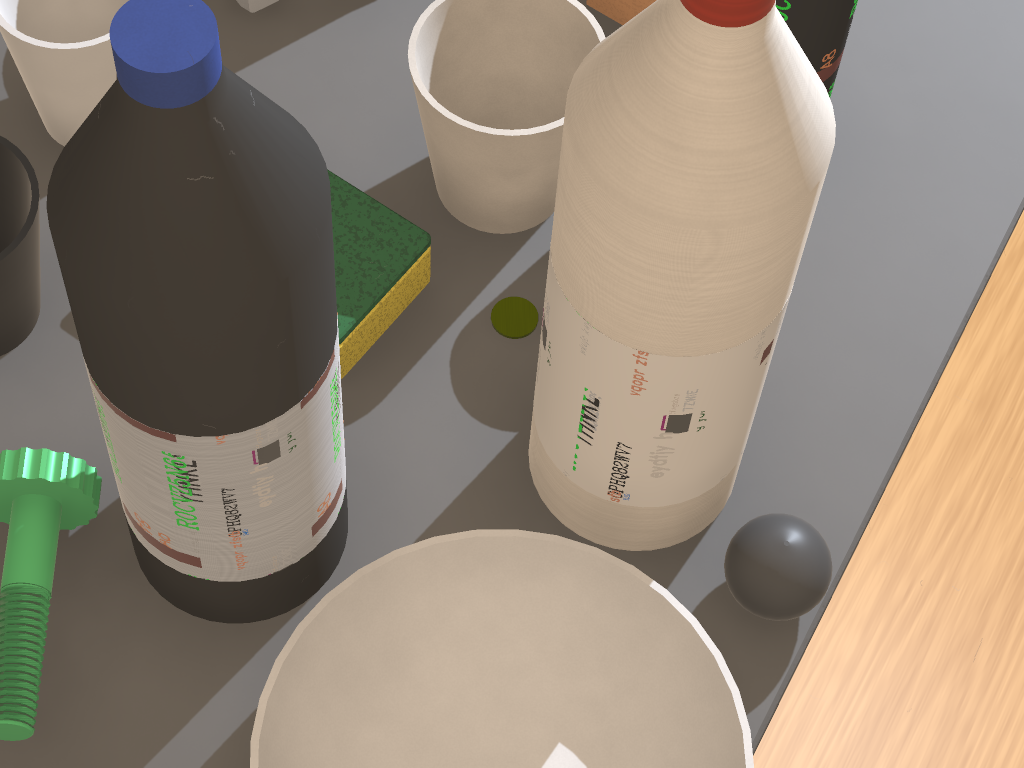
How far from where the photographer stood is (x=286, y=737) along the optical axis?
30.31 inches

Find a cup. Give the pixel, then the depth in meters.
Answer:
(497, 88), 0.929 meters

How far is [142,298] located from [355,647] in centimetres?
22.3

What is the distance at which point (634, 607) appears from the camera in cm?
80.0

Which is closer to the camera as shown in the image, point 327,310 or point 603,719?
point 327,310

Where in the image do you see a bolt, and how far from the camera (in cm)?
[35,524], 80.5 cm

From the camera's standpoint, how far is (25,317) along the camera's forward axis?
2.852 ft

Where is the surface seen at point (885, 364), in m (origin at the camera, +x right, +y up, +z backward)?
(0.162, 0.008, -0.898)

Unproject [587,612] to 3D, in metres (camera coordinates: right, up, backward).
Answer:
(0.030, -0.089, -0.808)

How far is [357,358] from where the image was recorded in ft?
2.894

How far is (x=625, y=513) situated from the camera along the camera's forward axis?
0.819m

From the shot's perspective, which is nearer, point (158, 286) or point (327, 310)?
point (158, 286)

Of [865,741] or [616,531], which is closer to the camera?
[616,531]

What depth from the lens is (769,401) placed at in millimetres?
886

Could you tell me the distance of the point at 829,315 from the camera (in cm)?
90.9

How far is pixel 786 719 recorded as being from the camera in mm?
1769

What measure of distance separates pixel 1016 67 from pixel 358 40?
313mm

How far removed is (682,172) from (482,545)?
218 millimetres

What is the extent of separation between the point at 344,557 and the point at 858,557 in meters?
1.082
